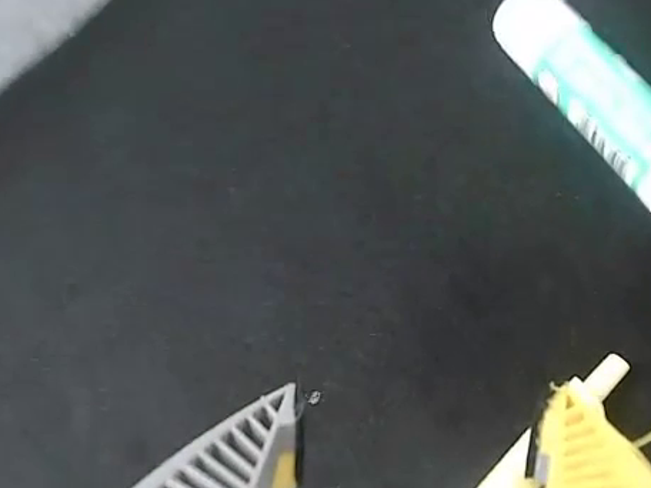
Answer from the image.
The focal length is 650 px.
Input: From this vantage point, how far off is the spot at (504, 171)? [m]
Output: 0.203
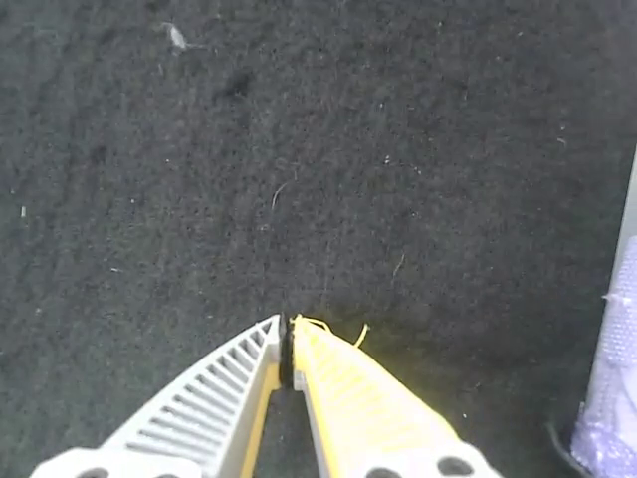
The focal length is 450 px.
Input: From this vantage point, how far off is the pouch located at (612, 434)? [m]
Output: 0.130
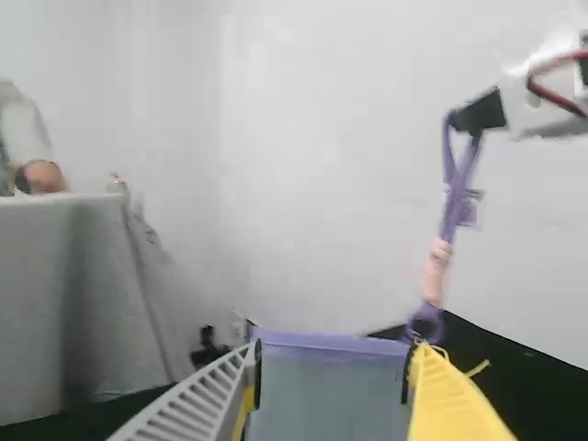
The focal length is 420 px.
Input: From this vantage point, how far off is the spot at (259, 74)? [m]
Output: 1.607
